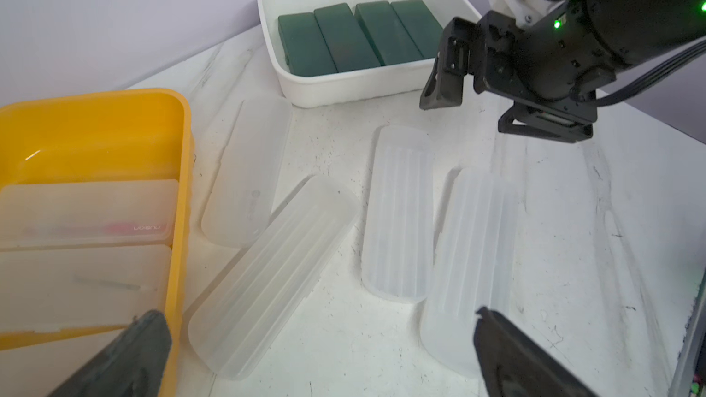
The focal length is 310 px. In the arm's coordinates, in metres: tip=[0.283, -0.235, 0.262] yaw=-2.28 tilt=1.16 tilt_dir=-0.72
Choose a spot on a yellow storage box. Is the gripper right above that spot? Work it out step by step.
Yellow storage box: at (183, 167)
Going straight down, the gripper lands at: (321, 394)
Gap right in the picture ~ -0.149 m
Gap up in the picture ~ 0.180 m
Picture right, in the arm's axes = (cos(yaw), sin(yaw)) = (cos(-2.28), sin(-2.28)) = (-0.651, -0.759)
Picture up, in the arm's axes = (-sin(yaw), cos(yaw)) = (0.759, -0.651)
Move = gap right * picture right + gap up * picture up = -0.149 * (-0.651, -0.759) + 0.180 * (0.759, -0.651) = (0.234, -0.004) m
Goal = tip + move = (0.283, -0.235) + (0.234, -0.004) = (0.517, -0.239) m
Length of the move = sqrt(0.234**2 + (-0.004)**2) = 0.234 m
Lined up (within 0.02 m)? 0.234 >= 0.02, so no
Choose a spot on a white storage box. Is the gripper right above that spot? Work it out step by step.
White storage box: at (370, 85)
Going straight down, the gripper lands at: (321, 394)
Gap right in the picture ~ 0.069 m
Gap up in the picture ~ 0.337 m
Picture right, in the arm's axes = (cos(yaw), sin(yaw)) = (cos(-2.28), sin(-2.28)) = (-0.651, -0.759)
Picture up, in the arm's axes = (-sin(yaw), cos(yaw)) = (0.759, -0.651)
Move = gap right * picture right + gap up * picture up = 0.069 * (-0.651, -0.759) + 0.337 * (0.759, -0.651) = (0.211, -0.272) m
Goal = tip + move = (0.283, -0.235) + (0.211, -0.272) = (0.494, -0.507) m
Length of the move = sqrt(0.211**2 + (-0.272)**2) = 0.344 m
Lined up (within 0.02 m)? 0.344 >= 0.02, so no
